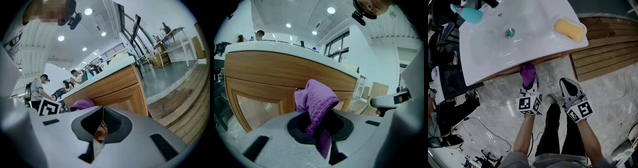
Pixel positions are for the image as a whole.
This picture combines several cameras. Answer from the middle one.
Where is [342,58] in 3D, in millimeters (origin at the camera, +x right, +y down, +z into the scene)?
(1673, -1801, 3135)

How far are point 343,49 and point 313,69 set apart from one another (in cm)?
400.3

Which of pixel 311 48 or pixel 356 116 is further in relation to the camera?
pixel 311 48

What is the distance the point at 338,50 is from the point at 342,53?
47.5cm

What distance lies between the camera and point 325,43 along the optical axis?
4.779m

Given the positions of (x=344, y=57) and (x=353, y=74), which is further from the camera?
(x=344, y=57)

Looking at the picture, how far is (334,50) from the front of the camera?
3.790 metres

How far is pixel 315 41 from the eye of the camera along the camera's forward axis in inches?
194.93

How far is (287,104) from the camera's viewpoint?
11.0cm

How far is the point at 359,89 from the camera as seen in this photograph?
1.600 m

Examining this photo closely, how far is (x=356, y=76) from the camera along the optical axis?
21.2 cm

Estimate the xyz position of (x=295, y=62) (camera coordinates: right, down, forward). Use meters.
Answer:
(-0.052, -0.047, 0.100)

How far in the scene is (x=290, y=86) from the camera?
0.349ft

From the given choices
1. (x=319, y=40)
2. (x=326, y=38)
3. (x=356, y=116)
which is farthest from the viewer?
(x=319, y=40)

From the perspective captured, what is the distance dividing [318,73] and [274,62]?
0.354 feet

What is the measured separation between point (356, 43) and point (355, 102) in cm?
294.0

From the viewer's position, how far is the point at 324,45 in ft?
16.111
